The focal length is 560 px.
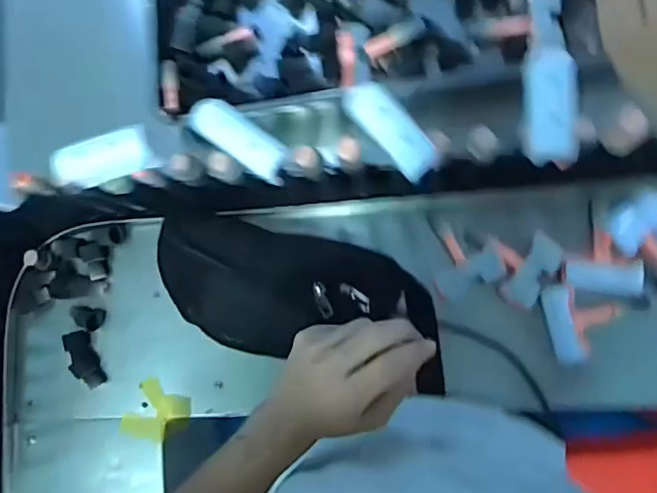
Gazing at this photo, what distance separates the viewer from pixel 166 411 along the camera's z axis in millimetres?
677

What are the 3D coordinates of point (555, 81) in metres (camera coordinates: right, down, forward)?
(0.162, -0.118, 0.401)

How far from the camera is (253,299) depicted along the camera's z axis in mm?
612

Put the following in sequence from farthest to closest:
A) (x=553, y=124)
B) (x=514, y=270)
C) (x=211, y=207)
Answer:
1. (x=211, y=207)
2. (x=514, y=270)
3. (x=553, y=124)

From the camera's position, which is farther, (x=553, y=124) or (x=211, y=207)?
(x=211, y=207)

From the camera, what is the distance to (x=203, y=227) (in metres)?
0.66

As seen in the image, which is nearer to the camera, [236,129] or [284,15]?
[236,129]

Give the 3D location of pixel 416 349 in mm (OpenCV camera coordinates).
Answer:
(65, 77, 418)

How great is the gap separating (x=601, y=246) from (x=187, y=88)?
508 millimetres

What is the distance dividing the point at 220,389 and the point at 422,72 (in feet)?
1.47

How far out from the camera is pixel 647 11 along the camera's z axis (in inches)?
10.71

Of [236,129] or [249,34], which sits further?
[249,34]

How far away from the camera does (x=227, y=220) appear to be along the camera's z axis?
0.68 m

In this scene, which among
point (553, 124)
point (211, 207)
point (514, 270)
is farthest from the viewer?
point (211, 207)

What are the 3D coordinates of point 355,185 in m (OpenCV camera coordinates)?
(0.031, -0.070, 0.639)

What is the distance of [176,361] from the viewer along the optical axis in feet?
2.25

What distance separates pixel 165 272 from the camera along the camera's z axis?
664mm

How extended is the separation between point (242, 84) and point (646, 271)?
518 mm

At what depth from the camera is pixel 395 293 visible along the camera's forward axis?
0.65m

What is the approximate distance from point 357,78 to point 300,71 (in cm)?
7.0

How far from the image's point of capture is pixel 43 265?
69.6 cm

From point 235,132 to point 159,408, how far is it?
0.40 m

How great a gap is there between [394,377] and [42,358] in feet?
1.77
